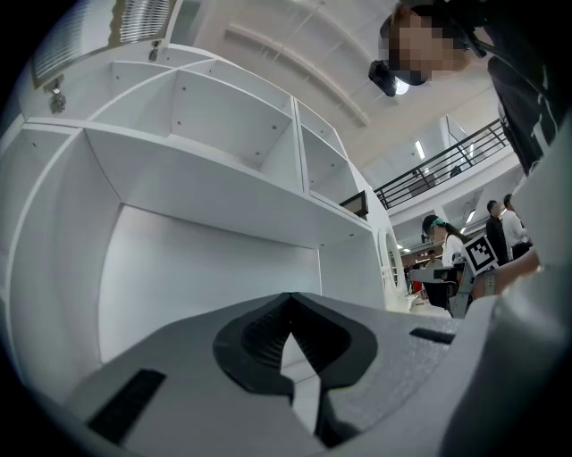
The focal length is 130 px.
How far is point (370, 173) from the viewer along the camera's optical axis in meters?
4.715

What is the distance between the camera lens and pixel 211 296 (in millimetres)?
303

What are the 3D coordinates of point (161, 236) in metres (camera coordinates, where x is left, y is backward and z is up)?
(0.327, -0.276, -0.024)

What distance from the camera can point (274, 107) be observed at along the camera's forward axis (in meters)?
0.333

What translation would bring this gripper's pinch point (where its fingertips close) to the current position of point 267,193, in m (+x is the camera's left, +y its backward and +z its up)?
(0.042, -0.120, 0.114)

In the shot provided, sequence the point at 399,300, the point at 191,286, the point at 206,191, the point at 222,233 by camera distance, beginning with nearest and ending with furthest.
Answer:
the point at 206,191, the point at 191,286, the point at 222,233, the point at 399,300

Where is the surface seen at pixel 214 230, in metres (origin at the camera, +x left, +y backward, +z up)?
(0.210, -0.365, -0.008)

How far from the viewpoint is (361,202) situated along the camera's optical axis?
0.383 m

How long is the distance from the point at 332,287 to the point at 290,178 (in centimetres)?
41.2

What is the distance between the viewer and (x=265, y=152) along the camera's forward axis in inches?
18.99

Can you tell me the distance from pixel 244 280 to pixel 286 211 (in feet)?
0.788

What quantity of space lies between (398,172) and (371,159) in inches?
47.54

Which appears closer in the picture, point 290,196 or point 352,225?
point 290,196

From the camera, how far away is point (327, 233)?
40.5cm

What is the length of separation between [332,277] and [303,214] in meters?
0.310

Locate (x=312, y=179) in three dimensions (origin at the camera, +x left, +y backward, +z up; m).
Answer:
(-0.120, -0.622, 0.231)

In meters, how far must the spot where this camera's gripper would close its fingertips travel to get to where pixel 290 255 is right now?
0.382

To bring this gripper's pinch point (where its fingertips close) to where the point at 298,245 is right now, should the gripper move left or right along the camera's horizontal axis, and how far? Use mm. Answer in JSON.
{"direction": "right", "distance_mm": 37}

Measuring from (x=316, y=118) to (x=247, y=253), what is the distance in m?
0.739

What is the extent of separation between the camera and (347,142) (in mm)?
4523

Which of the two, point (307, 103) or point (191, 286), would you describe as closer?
point (191, 286)

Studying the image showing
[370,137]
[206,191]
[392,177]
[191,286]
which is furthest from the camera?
[392,177]

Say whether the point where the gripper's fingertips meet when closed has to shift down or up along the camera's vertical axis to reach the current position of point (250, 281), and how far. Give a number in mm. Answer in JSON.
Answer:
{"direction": "down", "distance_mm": 106}

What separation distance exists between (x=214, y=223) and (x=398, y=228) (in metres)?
4.304

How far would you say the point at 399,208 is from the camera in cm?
294.7

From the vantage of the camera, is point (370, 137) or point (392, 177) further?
point (392, 177)

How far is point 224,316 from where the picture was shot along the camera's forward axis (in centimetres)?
6.8
